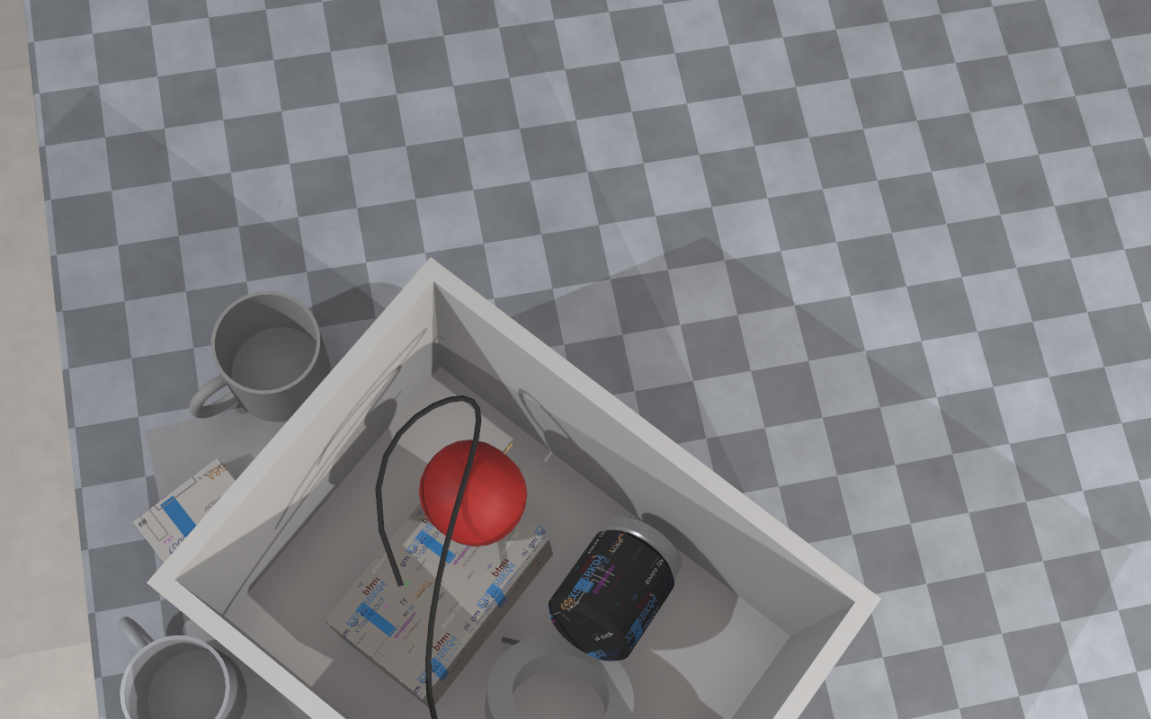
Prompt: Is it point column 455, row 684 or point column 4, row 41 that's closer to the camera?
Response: point column 455, row 684

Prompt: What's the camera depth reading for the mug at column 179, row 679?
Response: 117.6 cm

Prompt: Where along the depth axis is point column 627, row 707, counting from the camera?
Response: 114.0 cm

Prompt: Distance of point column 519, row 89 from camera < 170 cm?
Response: yep

